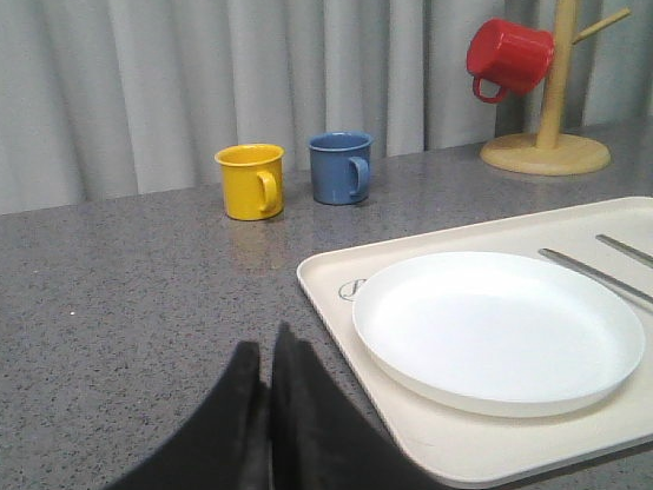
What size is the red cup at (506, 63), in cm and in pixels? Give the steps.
Physical size ≈ 8.9 cm
Edges: (468, 53), (544, 74)
Size in pixels = sqrt((544 - 468)^2 + (74 - 53)^2) = 79 px
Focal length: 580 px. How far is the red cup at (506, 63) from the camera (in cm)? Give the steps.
Depth = focal length * physical size / size in pixels = 580 * 8.9 / 79 = 65.3 cm
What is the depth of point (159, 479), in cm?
6.9
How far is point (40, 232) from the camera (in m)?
0.661
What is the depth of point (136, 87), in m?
0.690
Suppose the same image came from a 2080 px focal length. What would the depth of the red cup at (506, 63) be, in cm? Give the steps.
Depth = focal length * physical size / size in pixels = 2080 * 8.9 / 79 = 234.3 cm
